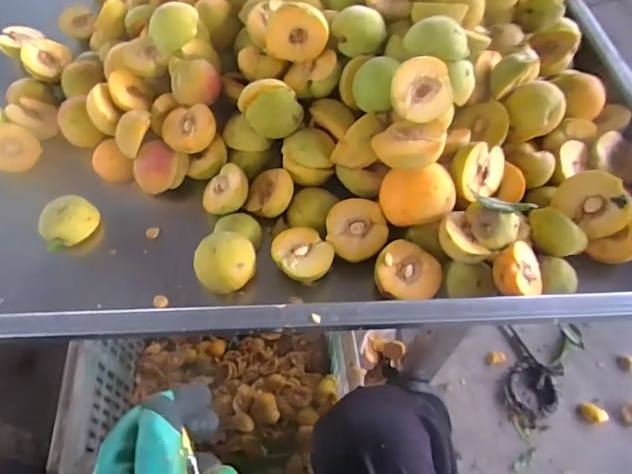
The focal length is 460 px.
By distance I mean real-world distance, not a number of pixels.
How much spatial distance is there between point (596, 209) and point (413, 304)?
0.223m

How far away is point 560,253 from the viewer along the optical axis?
1.577 feet

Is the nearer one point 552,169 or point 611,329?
point 552,169

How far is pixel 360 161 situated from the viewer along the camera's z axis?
49.6cm

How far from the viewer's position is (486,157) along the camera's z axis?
48.7 centimetres

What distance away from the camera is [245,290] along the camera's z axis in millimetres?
480

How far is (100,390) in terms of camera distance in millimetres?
605

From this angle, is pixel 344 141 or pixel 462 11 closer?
pixel 344 141

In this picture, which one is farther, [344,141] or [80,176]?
[80,176]

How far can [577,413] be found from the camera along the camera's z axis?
33.25 inches

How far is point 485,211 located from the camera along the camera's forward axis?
18.24 inches

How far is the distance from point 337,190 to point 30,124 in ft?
1.339

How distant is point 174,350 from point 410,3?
0.663 metres

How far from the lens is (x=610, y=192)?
0.477 m

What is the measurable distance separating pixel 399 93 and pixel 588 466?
71.9 centimetres

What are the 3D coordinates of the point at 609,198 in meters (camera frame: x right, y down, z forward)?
(0.292, -0.039, 0.480)

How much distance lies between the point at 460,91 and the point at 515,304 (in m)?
0.227

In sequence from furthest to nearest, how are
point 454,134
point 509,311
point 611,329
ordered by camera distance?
point 611,329 → point 454,134 → point 509,311

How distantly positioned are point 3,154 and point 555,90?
2.115ft

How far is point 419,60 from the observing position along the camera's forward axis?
443 mm

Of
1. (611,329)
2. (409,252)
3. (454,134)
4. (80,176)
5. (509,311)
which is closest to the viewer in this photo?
(509,311)

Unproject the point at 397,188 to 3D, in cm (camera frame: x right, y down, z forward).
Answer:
(8.1, -4.9, 46.6)

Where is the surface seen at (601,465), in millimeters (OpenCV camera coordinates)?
(467, 376, 791)
